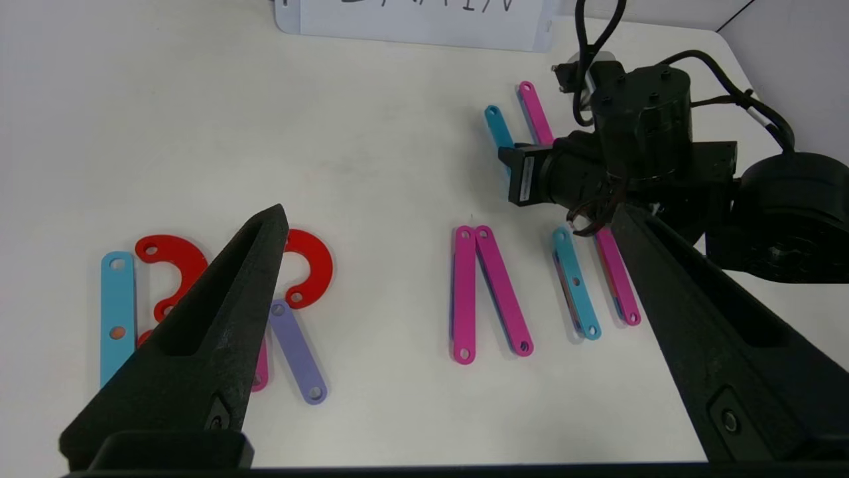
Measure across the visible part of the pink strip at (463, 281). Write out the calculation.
Real size ≈ 12.8 cm
Opposite edges: (463, 226), (463, 364)
Apparent size = 364 - 226 = 138 px
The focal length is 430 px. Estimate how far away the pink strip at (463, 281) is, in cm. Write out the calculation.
Depth = focal length × real size / apparent size = 430 × 12.8 / 138 = 39.9 cm
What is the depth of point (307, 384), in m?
0.33
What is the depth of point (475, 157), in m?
0.47
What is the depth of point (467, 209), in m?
0.44
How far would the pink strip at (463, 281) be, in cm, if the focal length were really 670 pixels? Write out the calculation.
Depth = focal length × real size / apparent size = 670 × 12.8 / 138 = 62.1 cm
